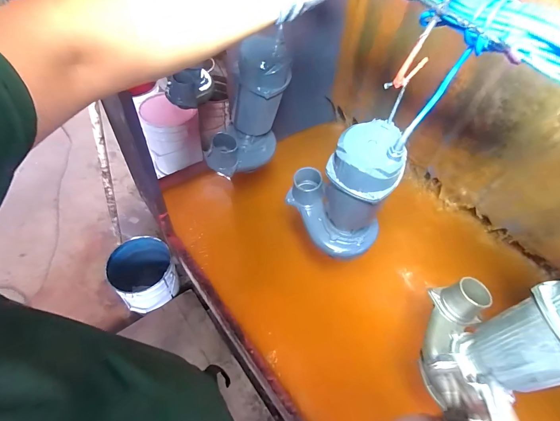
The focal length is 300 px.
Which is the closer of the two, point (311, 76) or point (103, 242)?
point (311, 76)

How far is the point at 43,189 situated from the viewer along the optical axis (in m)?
2.022

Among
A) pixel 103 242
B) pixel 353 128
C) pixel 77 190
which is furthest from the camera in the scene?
pixel 77 190

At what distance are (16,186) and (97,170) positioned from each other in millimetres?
539

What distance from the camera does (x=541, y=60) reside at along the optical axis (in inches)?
15.58

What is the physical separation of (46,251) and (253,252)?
1.359m

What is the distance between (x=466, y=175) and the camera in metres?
1.277

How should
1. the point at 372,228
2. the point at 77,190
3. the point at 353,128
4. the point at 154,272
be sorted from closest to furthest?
the point at 353,128
the point at 372,228
the point at 154,272
the point at 77,190

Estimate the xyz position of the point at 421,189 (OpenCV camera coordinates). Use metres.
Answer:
(0.783, -0.118, 1.649)

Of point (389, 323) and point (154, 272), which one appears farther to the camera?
point (154, 272)

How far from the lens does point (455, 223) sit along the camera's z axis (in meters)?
1.568

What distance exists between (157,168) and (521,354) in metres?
1.659

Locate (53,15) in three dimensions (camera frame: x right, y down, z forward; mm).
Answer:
(-193, -167, 255)

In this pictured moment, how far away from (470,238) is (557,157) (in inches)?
24.96

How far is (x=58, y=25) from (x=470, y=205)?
1516 millimetres

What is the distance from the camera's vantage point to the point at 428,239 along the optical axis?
151.7cm

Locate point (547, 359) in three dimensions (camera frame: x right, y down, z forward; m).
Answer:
(0.408, 0.228, 0.455)

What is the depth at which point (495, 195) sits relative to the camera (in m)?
1.235

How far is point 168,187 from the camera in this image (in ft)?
4.776

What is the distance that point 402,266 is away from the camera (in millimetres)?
1364

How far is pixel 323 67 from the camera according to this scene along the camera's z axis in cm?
148.9

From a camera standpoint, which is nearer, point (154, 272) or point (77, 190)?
point (154, 272)

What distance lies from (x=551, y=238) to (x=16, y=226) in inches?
108.26
